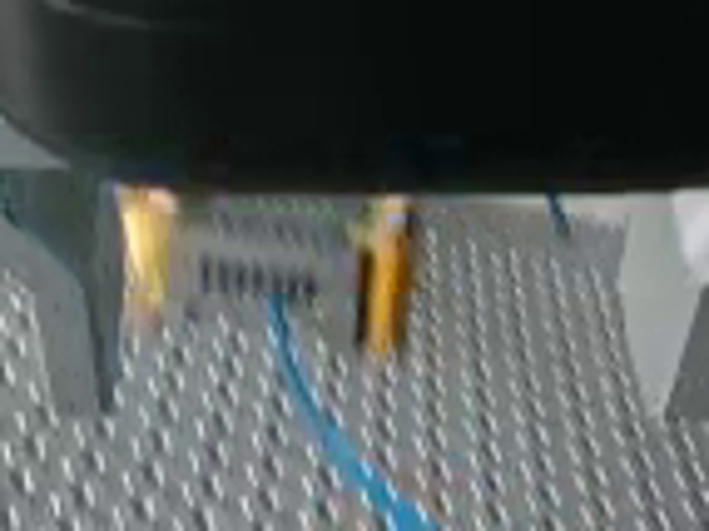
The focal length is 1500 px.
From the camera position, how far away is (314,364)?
1.947ft

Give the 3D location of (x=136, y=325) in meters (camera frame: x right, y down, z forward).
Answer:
(-0.085, 0.023, 0.585)

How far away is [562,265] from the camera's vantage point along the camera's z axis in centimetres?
73.4

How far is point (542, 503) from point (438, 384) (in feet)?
0.253

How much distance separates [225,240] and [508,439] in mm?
269

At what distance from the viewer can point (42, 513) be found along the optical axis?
18.40 inches

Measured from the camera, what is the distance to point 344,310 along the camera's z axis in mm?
333

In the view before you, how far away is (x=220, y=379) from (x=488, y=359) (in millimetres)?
124

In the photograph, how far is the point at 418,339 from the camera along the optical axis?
2.069 ft

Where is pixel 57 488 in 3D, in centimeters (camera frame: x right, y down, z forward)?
(-9.6, 7.2, 48.1)

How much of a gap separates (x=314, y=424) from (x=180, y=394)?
0.050m

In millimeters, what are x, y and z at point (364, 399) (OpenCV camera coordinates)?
(4, 51, 579)

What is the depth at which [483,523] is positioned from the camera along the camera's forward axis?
0.523 m

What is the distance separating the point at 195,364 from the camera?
0.571 m

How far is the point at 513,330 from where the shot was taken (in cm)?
66.0

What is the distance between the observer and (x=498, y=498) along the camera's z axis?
1.763ft

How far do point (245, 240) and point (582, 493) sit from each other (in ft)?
0.864
